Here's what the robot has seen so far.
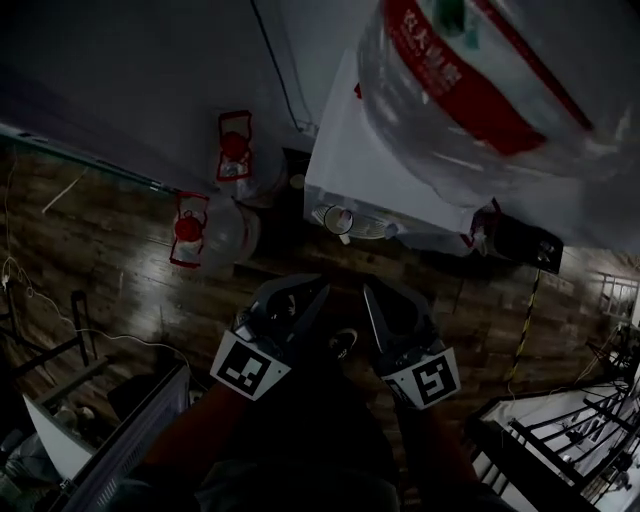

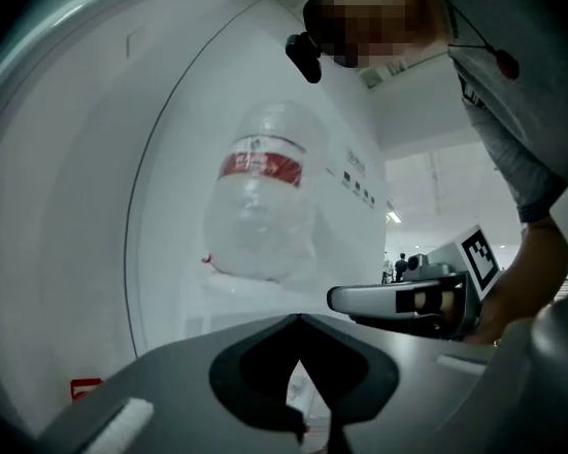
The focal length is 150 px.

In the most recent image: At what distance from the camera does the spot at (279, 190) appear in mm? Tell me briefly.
Somewhere near 302 mm.

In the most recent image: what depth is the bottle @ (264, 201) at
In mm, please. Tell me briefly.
Somewhere near 296 mm.

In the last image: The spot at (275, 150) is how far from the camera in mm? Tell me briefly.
307 mm or so.

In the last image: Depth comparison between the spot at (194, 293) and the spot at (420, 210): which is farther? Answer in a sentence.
The spot at (420, 210) is further away.

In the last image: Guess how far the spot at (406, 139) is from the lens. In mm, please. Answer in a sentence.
It's roughly 1266 mm from the lens.

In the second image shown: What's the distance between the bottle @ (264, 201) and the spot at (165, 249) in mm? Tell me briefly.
About 295 mm, straight-line.

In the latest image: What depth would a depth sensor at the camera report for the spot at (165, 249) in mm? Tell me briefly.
Somewhere near 354 mm.

